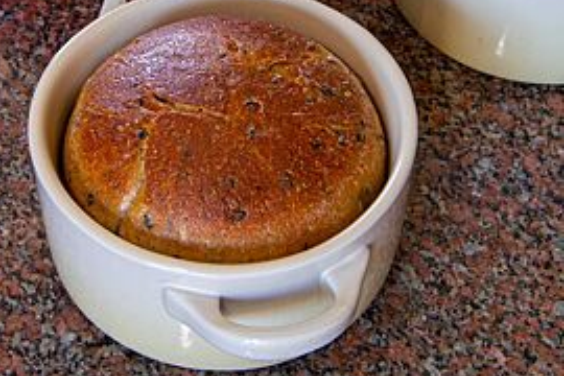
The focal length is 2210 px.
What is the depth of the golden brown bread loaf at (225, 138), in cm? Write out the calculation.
Endpoints: (62, 144), (388, 144)
Physical size ≈ 9.3 cm
Size in the image = 388 - 62 = 326 px
Depth = focal length × physical size / size in the image = 2210 × 9.3 / 326 = 63.0 cm
